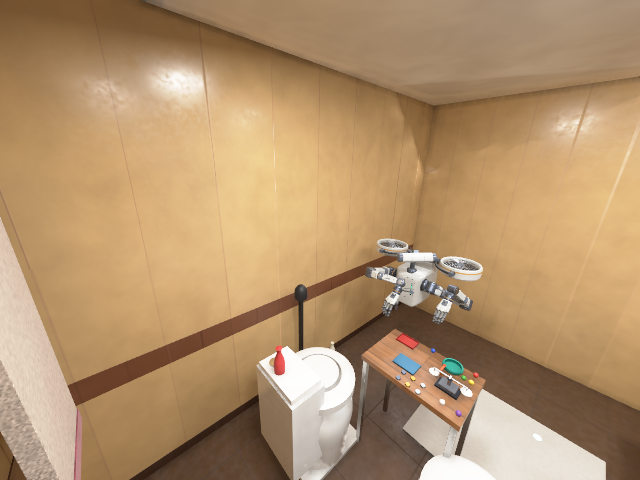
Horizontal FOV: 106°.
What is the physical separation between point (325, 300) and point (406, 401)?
1.11 meters

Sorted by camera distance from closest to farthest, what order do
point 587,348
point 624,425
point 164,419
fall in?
point 164,419 → point 624,425 → point 587,348

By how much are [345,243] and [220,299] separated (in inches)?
48.61

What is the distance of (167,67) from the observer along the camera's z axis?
1.15 metres

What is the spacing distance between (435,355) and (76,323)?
2.00m

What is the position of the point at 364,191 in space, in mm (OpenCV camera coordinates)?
(434, -473, 2373)

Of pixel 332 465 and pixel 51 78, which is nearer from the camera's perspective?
pixel 51 78

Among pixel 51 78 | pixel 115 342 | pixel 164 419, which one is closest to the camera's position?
pixel 51 78

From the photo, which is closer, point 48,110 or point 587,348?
point 48,110

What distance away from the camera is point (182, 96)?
1219 millimetres

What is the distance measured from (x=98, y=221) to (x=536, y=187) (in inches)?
131.16

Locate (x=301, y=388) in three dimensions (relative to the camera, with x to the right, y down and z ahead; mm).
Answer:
(-101, 809, 1326)

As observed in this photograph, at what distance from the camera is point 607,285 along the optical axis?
2099 mm

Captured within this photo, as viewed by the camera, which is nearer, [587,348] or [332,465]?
[332,465]

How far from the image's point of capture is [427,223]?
10.401 ft

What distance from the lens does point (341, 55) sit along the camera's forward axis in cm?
154.1

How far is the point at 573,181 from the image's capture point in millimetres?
2129

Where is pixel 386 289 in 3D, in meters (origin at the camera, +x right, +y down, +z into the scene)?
(0.869, 0.647, 3.180)

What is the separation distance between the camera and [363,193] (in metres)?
2.37

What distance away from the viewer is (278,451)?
4.961 ft

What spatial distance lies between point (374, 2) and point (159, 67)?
1.00 metres

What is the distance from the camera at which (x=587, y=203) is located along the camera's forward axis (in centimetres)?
209.3

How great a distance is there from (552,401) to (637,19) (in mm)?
2734
